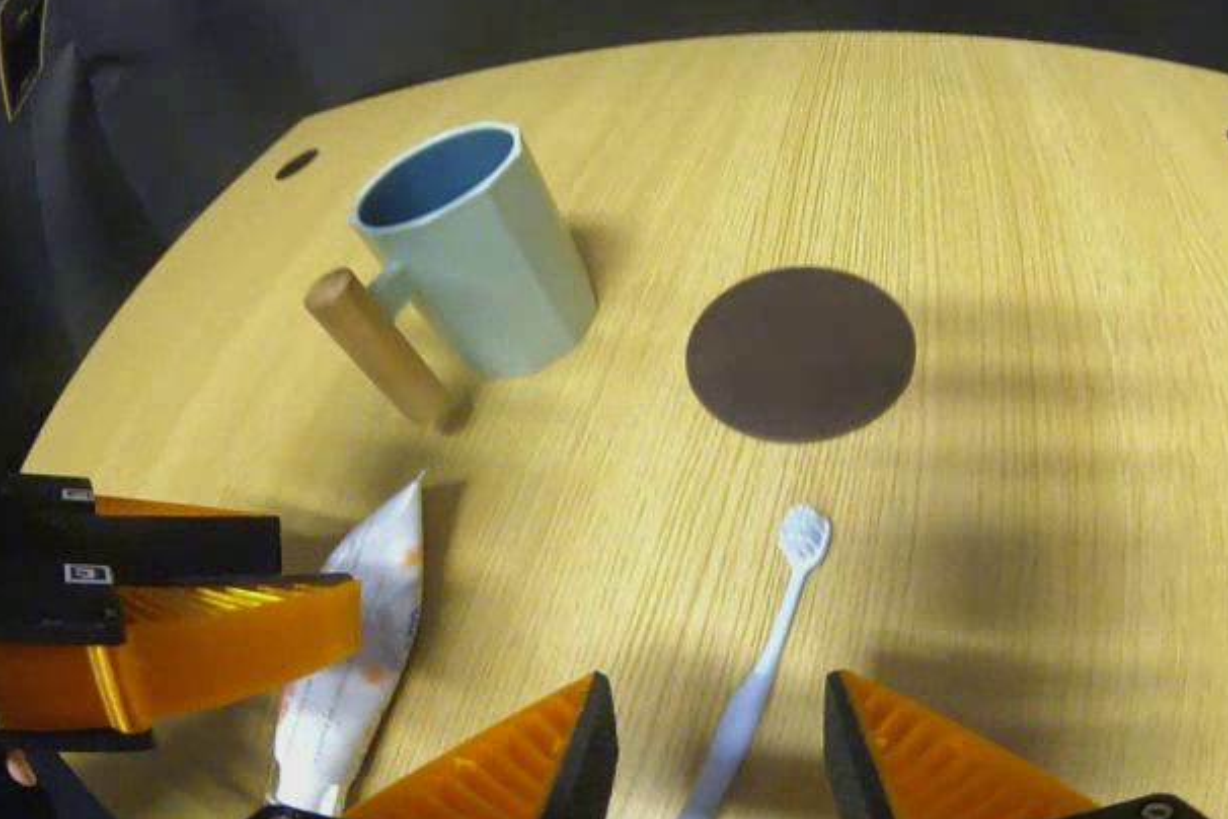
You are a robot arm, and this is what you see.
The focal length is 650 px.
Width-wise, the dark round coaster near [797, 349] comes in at 96 mm.
